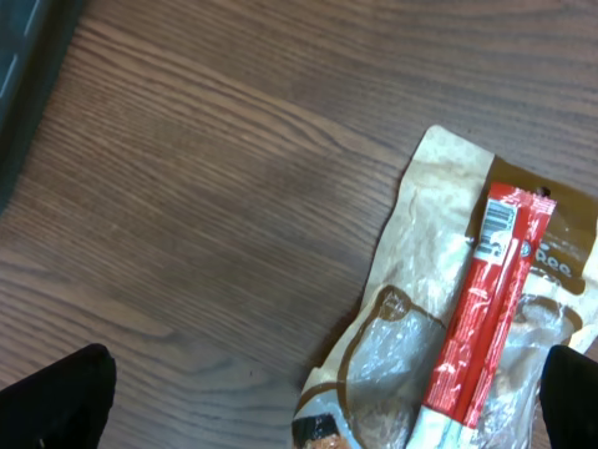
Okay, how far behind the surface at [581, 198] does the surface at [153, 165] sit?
3.8 centimetres

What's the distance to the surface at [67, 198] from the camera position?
27.5 centimetres

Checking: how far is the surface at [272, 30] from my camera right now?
26.0 centimetres

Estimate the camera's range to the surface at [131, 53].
27.1 centimetres

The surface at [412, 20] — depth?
25.0 centimetres

